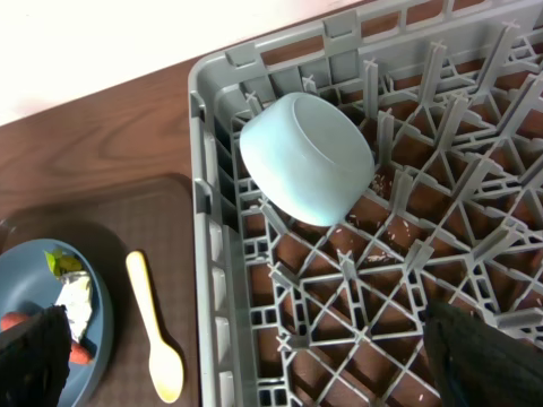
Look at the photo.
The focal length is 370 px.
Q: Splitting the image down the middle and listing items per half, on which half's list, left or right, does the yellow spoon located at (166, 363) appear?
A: left
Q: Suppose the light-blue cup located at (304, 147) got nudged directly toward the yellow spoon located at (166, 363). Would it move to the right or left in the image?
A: left
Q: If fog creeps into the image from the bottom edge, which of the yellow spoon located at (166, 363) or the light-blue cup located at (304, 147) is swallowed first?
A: the yellow spoon
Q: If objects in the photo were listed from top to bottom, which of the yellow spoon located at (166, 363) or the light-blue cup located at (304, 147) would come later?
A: the yellow spoon
